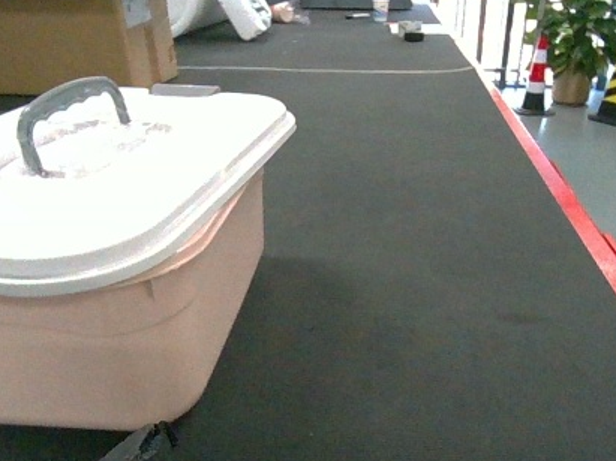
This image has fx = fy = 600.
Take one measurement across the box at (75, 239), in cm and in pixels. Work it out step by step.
True size ≈ 23.9 cm
Opposite edges: (66, 425), (84, 81)
Size in pixels = √((84 - 66)² + (425 - 81)²) = 344 px
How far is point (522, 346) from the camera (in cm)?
51.2
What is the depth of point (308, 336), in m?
0.524
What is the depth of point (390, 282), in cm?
60.7
